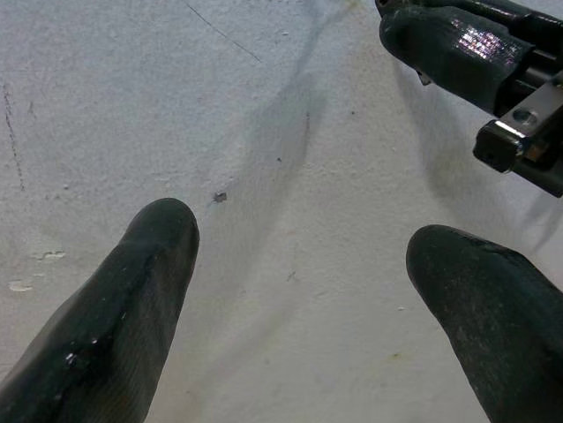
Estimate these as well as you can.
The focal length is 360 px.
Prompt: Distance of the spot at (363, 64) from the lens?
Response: It's about 19.2 centimetres away.

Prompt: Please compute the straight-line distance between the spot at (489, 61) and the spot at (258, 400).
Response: approx 30.5 centimetres

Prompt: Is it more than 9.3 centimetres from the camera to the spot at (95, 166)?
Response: yes

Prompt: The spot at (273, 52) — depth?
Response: Roughly 18.4 centimetres from the viewpoint.

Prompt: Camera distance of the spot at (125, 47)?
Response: Approximately 17.1 centimetres.

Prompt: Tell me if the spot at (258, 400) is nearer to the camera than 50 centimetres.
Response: yes

